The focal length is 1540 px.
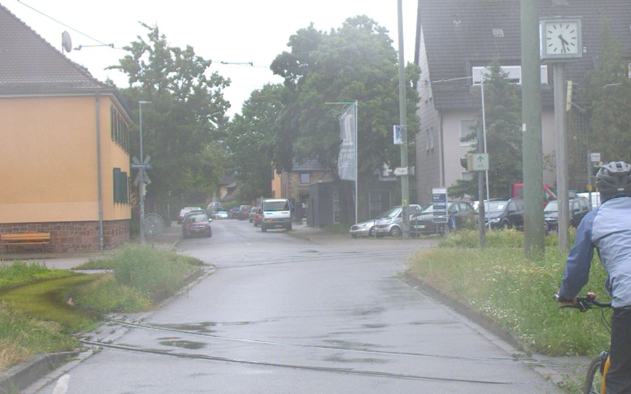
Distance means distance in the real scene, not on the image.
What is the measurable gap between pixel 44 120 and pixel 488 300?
4671 cm

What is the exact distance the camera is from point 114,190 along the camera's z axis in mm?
65135

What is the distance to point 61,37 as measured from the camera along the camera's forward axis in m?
67.1

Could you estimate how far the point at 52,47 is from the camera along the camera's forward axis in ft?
219

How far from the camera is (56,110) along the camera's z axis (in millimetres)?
64989

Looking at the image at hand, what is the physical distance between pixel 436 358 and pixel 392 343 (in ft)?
6.08

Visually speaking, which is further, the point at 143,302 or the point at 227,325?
the point at 143,302

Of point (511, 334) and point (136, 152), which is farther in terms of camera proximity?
point (136, 152)

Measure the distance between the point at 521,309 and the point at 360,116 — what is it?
62371 millimetres

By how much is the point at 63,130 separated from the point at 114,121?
7.00ft

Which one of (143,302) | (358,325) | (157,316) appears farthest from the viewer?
(143,302)

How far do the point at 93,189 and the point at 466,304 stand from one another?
147ft

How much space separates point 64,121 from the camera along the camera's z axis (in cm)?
6502

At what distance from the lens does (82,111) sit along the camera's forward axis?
65066 millimetres

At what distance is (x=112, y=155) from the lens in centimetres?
6519

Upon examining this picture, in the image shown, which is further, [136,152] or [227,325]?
[136,152]

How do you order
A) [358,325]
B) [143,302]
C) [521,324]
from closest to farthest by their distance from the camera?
[521,324], [358,325], [143,302]

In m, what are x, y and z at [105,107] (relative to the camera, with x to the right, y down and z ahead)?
(-8.86, -3.76, 65.17)

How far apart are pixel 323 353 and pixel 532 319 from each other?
257 cm

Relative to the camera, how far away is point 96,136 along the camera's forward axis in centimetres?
6513

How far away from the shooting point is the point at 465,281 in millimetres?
23408

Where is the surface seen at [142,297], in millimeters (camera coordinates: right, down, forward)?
(-2567, 1482, 22959)

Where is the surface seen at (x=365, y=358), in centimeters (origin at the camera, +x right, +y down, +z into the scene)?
(48, 155, 1485)
